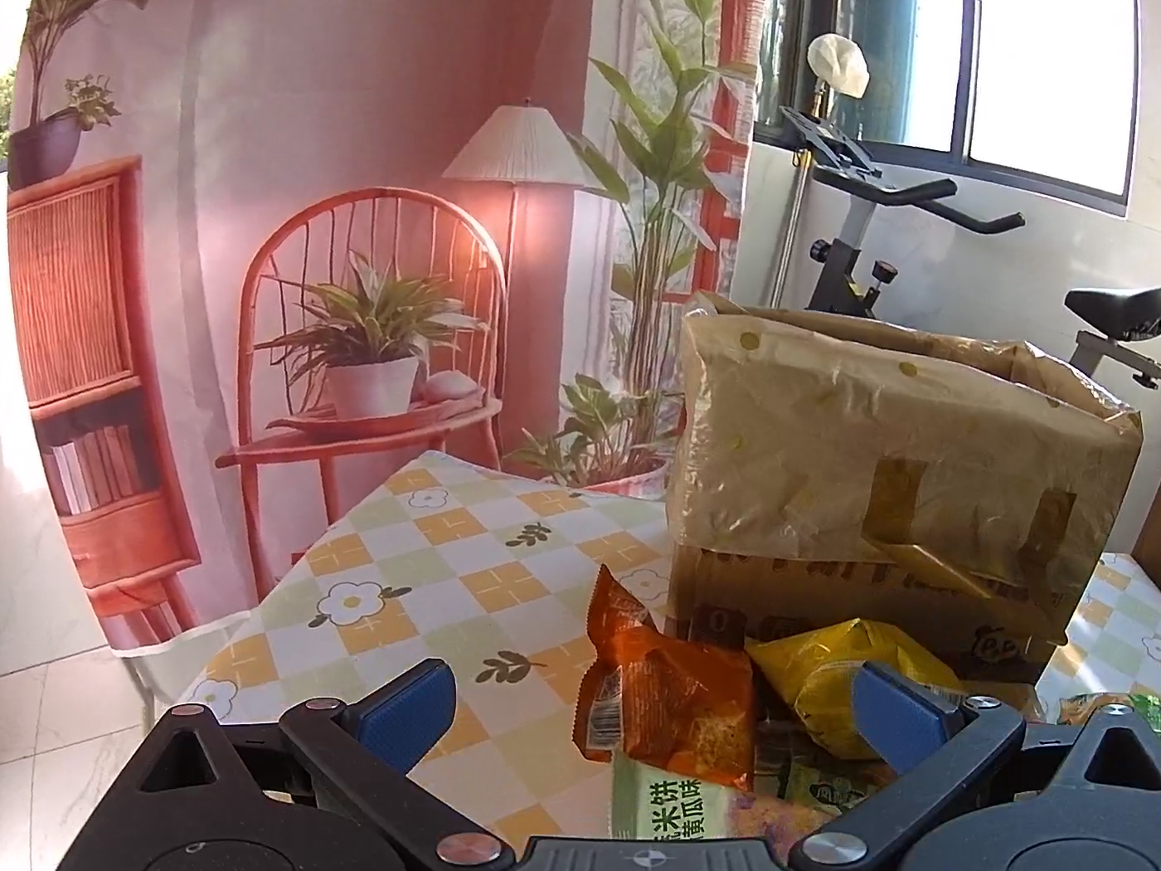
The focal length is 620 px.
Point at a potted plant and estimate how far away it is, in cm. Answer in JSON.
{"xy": [366, 334], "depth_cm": 78.9}
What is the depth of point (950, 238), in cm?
133.3
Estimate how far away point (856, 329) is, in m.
0.479
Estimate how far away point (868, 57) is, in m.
1.400
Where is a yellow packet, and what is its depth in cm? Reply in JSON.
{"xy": [813, 693], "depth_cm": 29.7}
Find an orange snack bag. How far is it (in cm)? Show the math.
Pixel: (665, 702)
Opposite edges: (594, 662), (753, 693)
Size in pixels = sqrt((753 - 594)^2 + (693 - 662)^2) = 162 px
Actual size ≈ 8.7 cm
Depth = focal length * actual size / size in pixels = 620 * 8.7 / 162 = 33.3 cm
